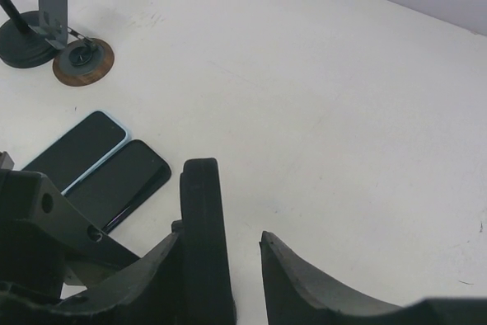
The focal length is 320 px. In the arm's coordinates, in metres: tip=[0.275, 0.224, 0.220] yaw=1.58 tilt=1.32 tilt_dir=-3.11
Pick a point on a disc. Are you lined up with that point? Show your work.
Disc: pixel (73, 73)
Spot straight below the gripper: (221, 240)
Offset right in the picture: about -0.233 m
Offset up in the picture: about 0.319 m
Picture right, in the arm's axes = (cos(yaw), sin(yaw)) = (cos(1.58), sin(1.58)) = (-0.009, 1.000)
Picture up, in the arm's axes = (-sin(yaw), cos(yaw)) = (-1.000, -0.009)
Move = offset right * picture right + offset up * picture up = -0.233 * (-0.009, 1.000) + 0.319 * (-1.000, -0.009) = (-0.317, -0.236) m
Goal = tip + move = (0.275, 0.224) + (-0.317, -0.236) = (-0.042, -0.012) m
Length of the move = sqrt((-0.317)^2 + (-0.236)^2) = 0.395 m
Lined up (within 0.02 m)? 0.395 >= 0.02, so no
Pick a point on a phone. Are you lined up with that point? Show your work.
Phone: pixel (90, 143)
Spot straight below the gripper: (221, 240)
Offset right in the picture: about -0.185 m
Offset up in the picture: about 0.195 m
Picture right, in the arm's axes = (cos(yaw), sin(yaw)) = (cos(1.58), sin(1.58)) = (-0.009, 1.000)
Picture up, in the arm's axes = (-sin(yaw), cos(yaw)) = (-1.000, -0.009)
Move = offset right * picture right + offset up * picture up = -0.185 * (-0.009, 1.000) + 0.195 * (-1.000, -0.009) = (-0.193, -0.187) m
Goal = tip + move = (0.275, 0.224) + (-0.193, -0.187) = (0.082, 0.037) m
Length of the move = sqrt((-0.193)^2 + (-0.187)^2) = 0.269 m
Lined up (within 0.02 m)? 0.269 >= 0.02, so no
